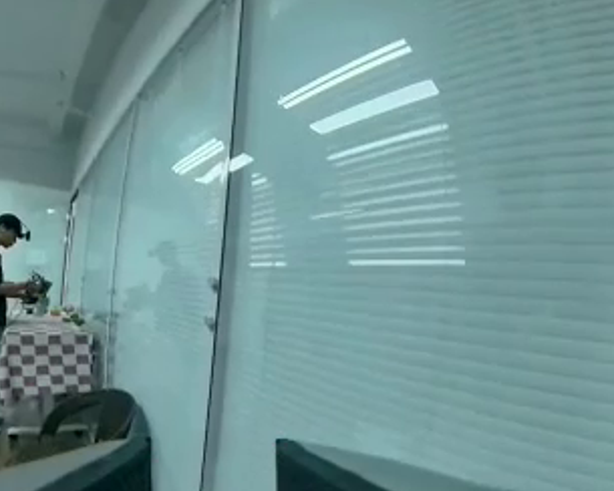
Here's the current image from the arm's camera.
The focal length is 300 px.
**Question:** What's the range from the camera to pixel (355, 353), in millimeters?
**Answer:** ~531 millimeters

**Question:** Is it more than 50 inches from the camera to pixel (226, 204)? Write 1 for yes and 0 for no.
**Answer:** 0

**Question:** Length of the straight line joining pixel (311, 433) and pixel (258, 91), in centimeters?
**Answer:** ~88.4 centimeters

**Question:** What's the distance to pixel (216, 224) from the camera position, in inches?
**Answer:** ~34.1 inches

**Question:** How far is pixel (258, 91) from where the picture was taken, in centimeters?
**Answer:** ~84.8 centimeters

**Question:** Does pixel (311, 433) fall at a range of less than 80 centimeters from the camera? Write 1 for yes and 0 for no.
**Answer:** 1

